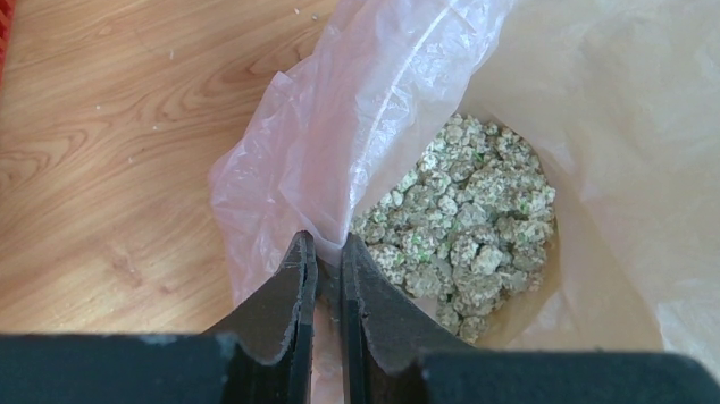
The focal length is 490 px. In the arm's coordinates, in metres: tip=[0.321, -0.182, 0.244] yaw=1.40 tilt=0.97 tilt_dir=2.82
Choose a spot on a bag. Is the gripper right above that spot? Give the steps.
Bag: at (599, 26)
Going straight down, the gripper lands at: (265, 224)
Gap right in the picture ~ 0.135 m
Gap up in the picture ~ 0.097 m
Picture right, in the arm's axes = (cos(yaw), sin(yaw)) = (cos(1.40), sin(1.40)) = (0.170, 0.985)
Picture up, in the arm's axes = (-sin(yaw), cos(yaw)) = (-0.985, 0.170)
Move = gap right * picture right + gap up * picture up = 0.135 * (0.170, 0.985) + 0.097 * (-0.985, 0.170) = (-0.073, 0.149) m
Goal = tip + move = (0.321, -0.182) + (-0.073, 0.149) = (0.248, -0.033) m
Distance to move = sqrt((-0.073)**2 + 0.149**2) = 0.166 m
Lined up (within 0.02 m)? 0.166 >= 0.02, so no
